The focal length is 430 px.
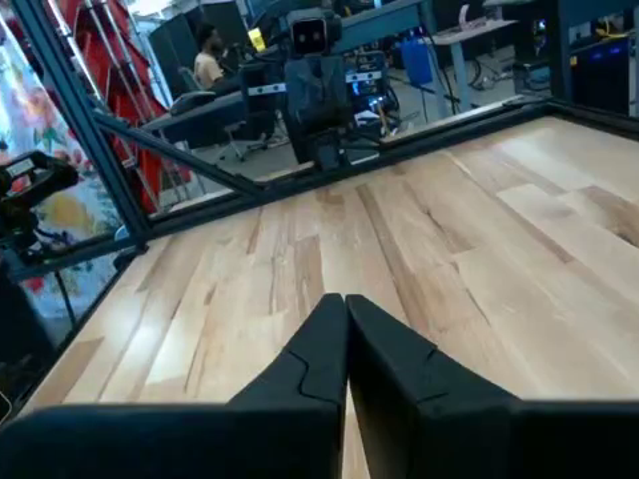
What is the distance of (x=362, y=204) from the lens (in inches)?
24.27

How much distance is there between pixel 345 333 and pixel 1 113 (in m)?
2.604

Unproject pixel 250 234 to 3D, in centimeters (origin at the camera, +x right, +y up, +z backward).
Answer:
(-10.1, 0.7, -64.3)

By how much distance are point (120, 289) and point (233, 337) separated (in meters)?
0.280

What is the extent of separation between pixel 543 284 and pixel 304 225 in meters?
0.333

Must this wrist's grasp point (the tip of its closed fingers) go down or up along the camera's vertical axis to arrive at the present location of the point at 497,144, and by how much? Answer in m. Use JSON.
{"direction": "up", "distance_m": 0.163}

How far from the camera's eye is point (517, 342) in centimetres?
30.5

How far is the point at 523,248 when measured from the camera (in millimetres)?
404

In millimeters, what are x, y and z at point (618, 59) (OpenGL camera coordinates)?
(964, 582, -1414)

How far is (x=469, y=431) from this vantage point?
45 millimetres

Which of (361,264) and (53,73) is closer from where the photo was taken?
(361,264)

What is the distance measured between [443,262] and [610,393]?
189 millimetres

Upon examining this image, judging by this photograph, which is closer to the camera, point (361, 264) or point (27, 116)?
point (361, 264)

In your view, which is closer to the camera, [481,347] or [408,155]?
[481,347]

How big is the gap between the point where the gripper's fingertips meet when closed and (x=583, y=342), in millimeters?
249

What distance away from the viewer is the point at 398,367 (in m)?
0.068

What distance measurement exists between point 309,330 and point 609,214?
425mm

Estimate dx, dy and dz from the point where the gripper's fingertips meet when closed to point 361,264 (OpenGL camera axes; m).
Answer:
(0.037, -0.007, -0.361)

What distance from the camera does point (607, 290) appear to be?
1.060 ft

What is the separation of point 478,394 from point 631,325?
294 millimetres

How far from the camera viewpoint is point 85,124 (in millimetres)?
663

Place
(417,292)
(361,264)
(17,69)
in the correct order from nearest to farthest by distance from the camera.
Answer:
1. (417,292)
2. (361,264)
3. (17,69)

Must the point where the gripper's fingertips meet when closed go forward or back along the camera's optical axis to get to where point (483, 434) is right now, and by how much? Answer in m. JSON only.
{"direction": "back", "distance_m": 0.067}

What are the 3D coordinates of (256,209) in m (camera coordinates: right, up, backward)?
(-0.108, 0.051, -0.743)

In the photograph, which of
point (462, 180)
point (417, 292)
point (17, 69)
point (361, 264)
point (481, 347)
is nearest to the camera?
point (481, 347)

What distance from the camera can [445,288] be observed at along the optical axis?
386mm

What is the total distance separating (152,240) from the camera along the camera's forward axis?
76.5 cm
